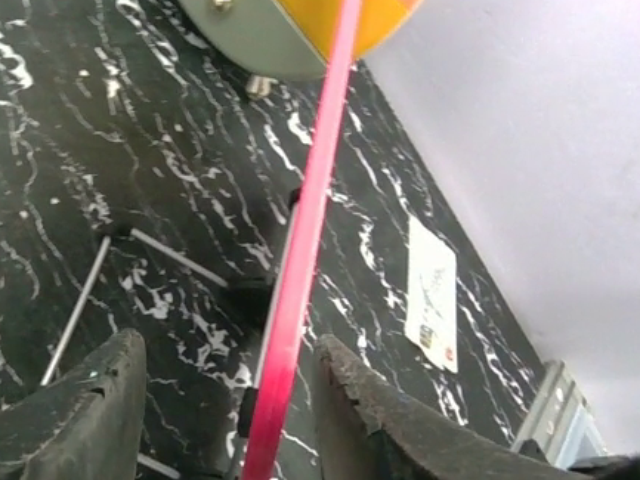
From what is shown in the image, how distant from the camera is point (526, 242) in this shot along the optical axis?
879 mm

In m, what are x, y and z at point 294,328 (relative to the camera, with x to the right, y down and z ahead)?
(-0.005, 0.018, 0.129)

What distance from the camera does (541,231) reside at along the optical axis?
0.867m

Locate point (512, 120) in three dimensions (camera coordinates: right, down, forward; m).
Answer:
(0.236, -0.149, 0.844)

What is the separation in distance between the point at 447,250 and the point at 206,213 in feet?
1.260

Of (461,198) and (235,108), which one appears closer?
(235,108)

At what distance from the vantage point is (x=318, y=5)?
54.8 cm

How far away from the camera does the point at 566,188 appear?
83.8 cm

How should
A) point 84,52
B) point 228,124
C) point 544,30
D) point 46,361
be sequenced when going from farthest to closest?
point 544,30 → point 228,124 → point 84,52 → point 46,361

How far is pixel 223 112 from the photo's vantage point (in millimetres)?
594

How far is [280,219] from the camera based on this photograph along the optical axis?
58.5 cm

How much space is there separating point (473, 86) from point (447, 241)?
0.664 ft

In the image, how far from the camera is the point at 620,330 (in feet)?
2.820

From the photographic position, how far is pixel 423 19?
2.818ft

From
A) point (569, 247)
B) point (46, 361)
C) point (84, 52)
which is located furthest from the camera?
point (569, 247)

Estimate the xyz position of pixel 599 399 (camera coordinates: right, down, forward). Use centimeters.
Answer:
(37.0, 21.5, 90.0)

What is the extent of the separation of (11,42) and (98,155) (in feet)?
0.334

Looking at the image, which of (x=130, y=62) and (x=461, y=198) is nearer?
(x=130, y=62)

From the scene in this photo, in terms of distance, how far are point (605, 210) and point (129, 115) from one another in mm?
596

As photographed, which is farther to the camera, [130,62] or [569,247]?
[569,247]

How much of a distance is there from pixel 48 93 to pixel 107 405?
16.16 inches

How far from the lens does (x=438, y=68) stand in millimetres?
868

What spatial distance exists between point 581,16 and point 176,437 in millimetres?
661
